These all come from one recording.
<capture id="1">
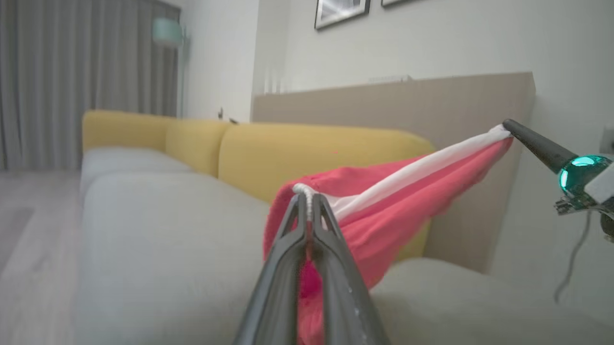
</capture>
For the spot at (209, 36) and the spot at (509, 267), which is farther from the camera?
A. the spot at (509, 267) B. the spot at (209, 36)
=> B
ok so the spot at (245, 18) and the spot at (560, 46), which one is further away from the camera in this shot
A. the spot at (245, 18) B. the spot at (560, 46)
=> A
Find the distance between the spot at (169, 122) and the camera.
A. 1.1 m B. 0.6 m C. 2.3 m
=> C
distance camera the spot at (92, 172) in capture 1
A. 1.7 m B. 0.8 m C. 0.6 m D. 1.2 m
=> D
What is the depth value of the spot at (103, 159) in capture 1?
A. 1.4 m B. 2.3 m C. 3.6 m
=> A
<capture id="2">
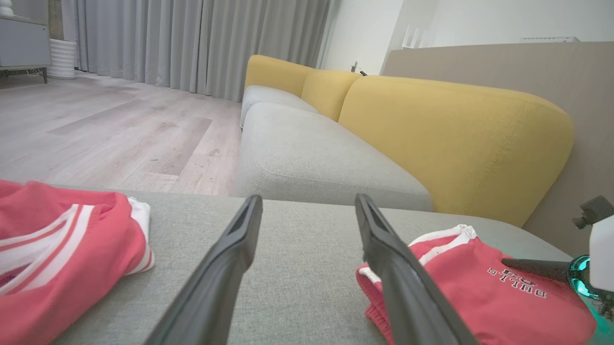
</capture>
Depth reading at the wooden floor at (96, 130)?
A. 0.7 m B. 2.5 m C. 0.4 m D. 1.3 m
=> D
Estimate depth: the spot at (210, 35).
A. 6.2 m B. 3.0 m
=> B
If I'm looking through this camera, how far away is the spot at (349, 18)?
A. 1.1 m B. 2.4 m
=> B
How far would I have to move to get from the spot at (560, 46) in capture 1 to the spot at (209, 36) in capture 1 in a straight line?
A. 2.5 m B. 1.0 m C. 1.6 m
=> A
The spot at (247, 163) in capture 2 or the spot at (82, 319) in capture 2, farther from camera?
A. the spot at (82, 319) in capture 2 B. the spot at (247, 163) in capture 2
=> B
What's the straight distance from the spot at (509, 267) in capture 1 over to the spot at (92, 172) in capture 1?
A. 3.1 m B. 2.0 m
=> B
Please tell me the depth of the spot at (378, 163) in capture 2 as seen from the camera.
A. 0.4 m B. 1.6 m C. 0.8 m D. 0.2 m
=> C
